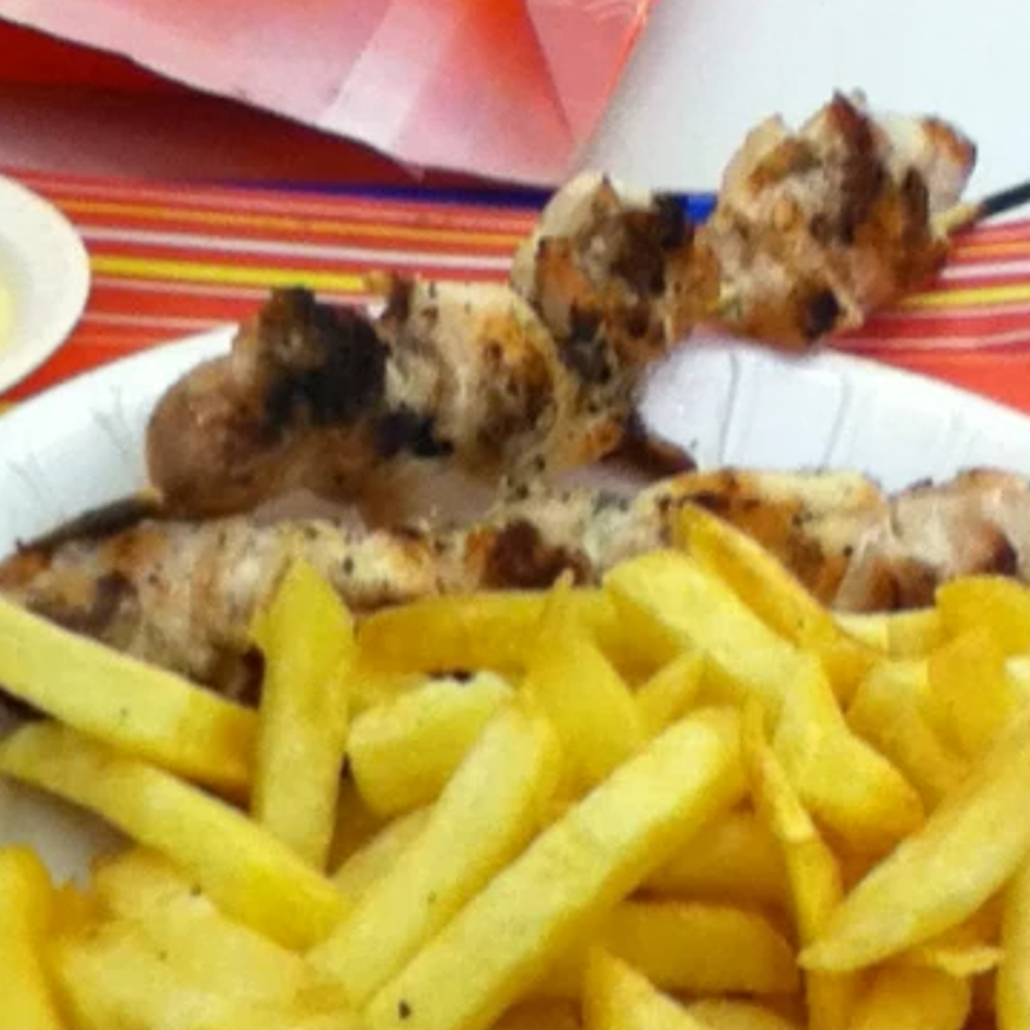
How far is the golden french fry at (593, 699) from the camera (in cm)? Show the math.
Opposite edges: (547, 595), (631, 755)
Real size ≈ 2.1 cm
Apparent size = √((631 - 547)² + (755 - 595)²) = 181 px
Focal length ≈ 2390 px
Depth = focal length × real size / apparent size = 2390 × 2.1 / 181 = 27.7 cm
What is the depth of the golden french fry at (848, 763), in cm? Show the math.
Opposite edges: (782, 682), (904, 838)
Real size ≈ 2.3 cm
Apparent size = √((904 - 782)² + (838 - 682)²) = 198 px
Depth = focal length × real size / apparent size = 2390 × 2.3 / 198 = 27.8 cm
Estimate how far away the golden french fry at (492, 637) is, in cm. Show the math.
Opposite edges: (358, 639), (624, 632)
Real size ≈ 3.5 cm
Apparent size = √((624 - 358)² + (639 - 632)²) = 266 px
Depth = focal length × real size / apparent size = 2390 × 3.5 / 266 = 31.4 cm
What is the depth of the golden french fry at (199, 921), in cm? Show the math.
Opposite edges: (97, 868), (304, 1006)
Real size ≈ 2.8 cm
Apparent size = √((304 - 97)² + (1006 - 868)²) = 249 px
Depth = focal length × real size / apparent size = 2390 × 2.8 / 249 = 26.9 cm
